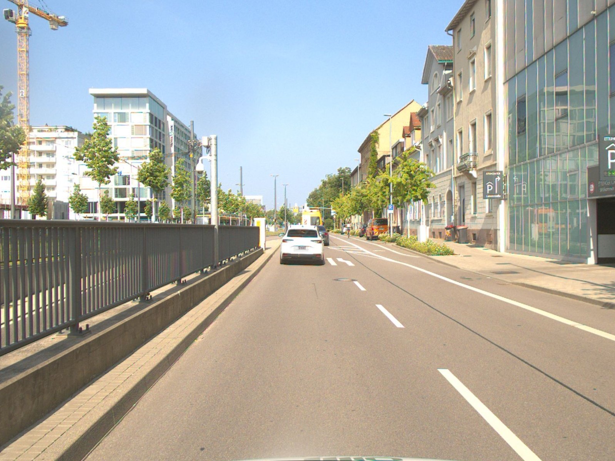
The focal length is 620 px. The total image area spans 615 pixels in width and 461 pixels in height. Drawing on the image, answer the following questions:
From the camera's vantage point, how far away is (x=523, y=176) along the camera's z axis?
31960mm

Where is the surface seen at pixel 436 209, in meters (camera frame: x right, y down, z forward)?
(10.87, -1.71, 52.24)

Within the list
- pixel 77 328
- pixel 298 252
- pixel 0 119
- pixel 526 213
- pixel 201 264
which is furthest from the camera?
pixel 526 213

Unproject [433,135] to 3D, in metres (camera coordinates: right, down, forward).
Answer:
(10.79, -7.82, 52.98)

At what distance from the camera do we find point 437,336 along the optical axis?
29.9 feet

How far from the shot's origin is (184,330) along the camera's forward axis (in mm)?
8364

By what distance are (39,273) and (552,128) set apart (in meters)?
27.1

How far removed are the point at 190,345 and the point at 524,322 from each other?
6.00 m

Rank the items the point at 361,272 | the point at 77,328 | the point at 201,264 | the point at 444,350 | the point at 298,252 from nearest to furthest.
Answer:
the point at 77,328 → the point at 444,350 → the point at 201,264 → the point at 361,272 → the point at 298,252

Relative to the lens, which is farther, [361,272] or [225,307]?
[361,272]

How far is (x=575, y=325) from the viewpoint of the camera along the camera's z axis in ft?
35.1

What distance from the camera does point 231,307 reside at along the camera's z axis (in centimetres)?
1204

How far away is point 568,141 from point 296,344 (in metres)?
21.8

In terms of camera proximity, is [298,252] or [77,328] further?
[298,252]

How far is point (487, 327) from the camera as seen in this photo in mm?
10138

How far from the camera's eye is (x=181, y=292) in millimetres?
9567

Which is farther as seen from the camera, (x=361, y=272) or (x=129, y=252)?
(x=361, y=272)

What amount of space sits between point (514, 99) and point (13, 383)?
32543mm

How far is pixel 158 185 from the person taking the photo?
123 feet

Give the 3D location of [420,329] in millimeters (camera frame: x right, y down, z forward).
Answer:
(1787, 1487, 9758)

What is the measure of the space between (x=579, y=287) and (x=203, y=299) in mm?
10341

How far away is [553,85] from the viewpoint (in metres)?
27.8

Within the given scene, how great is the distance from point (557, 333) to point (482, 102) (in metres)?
30.9
